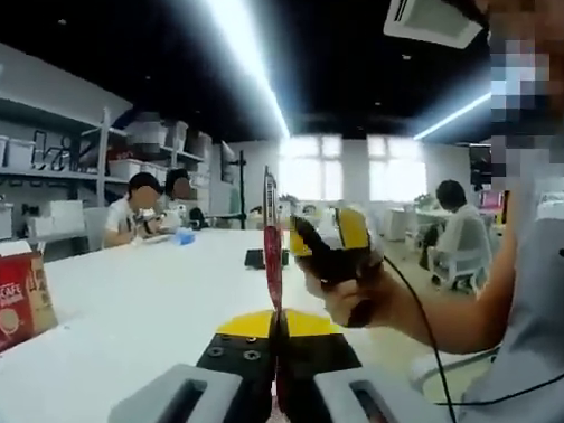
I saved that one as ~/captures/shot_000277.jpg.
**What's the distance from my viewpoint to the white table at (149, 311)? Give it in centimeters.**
47

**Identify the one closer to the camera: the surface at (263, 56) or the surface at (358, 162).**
surface at (263, 56)

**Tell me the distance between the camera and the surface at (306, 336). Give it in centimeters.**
8

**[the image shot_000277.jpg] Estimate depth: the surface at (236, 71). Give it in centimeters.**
262

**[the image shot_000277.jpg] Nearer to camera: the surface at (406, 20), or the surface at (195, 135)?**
surface at (406, 20)

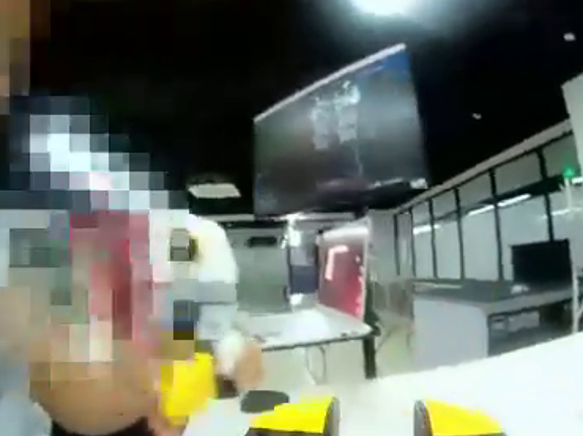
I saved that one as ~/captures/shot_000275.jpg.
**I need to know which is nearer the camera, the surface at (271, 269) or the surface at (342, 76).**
surface at (342, 76)

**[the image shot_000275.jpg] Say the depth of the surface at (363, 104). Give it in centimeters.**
75

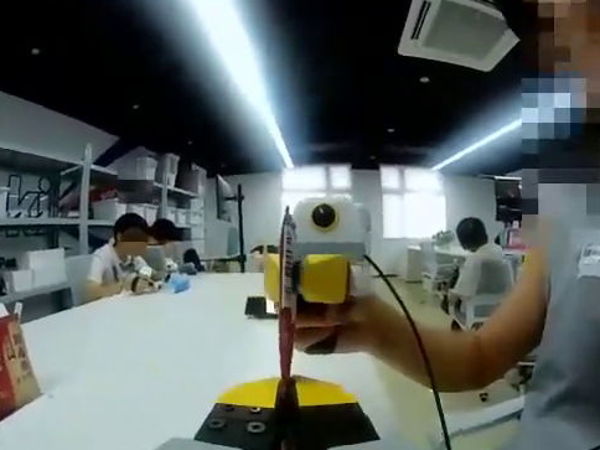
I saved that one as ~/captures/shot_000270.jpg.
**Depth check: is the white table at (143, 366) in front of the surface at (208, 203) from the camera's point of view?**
Yes

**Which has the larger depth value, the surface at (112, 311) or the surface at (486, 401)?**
surface at (486, 401)

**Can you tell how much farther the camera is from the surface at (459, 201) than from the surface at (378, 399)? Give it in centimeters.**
456

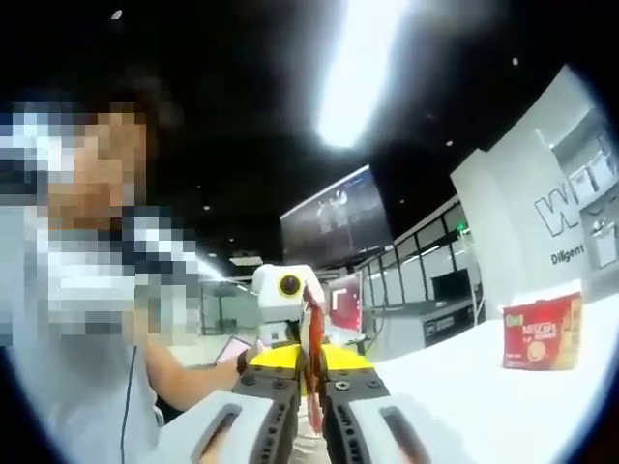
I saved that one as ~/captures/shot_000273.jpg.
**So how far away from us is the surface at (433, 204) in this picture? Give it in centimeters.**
320

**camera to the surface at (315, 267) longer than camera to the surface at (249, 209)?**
No

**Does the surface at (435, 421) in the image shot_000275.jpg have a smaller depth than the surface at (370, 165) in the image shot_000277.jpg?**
Yes

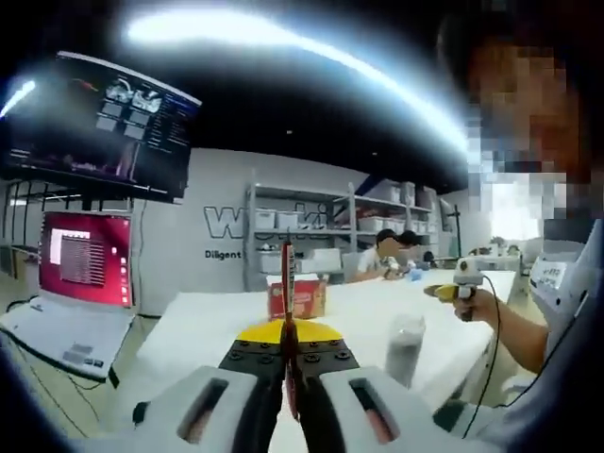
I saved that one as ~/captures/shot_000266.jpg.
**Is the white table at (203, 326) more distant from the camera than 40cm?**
Yes

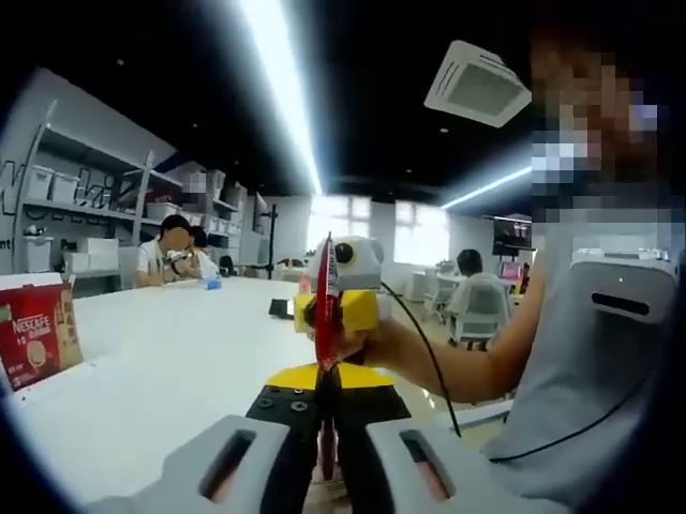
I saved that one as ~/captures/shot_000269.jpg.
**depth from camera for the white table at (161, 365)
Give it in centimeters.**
33

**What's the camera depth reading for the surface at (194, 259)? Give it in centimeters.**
126

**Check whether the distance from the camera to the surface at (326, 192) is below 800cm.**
Yes

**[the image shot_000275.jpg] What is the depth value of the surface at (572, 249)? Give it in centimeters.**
175

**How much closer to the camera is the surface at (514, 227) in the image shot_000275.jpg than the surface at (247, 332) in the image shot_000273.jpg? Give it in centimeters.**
71

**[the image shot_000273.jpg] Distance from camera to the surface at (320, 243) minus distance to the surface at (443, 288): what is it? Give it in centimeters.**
-203

